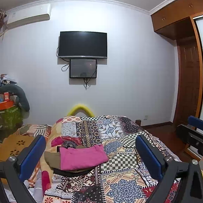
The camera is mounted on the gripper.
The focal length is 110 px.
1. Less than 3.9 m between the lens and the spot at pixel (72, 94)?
Yes
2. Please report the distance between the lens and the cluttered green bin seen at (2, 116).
I'd estimate 0.97 m.
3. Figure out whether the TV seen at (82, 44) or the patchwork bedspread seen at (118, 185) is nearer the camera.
It's the patchwork bedspread.
